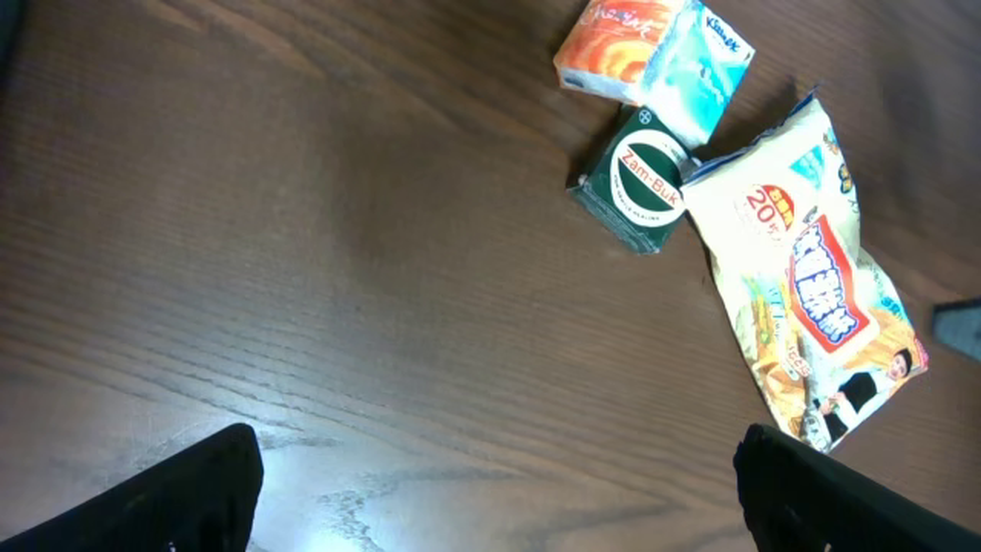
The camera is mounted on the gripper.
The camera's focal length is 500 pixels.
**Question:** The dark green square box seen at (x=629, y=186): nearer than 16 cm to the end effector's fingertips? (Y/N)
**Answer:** N

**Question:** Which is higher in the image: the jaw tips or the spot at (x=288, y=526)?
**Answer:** the jaw tips

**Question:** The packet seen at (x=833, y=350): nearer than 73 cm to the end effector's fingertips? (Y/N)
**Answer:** Y

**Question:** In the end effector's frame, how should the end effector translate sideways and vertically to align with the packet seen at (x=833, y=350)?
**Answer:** right: 22.1 cm; down: 11.2 cm

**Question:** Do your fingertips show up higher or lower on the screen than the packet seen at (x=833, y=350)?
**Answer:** lower

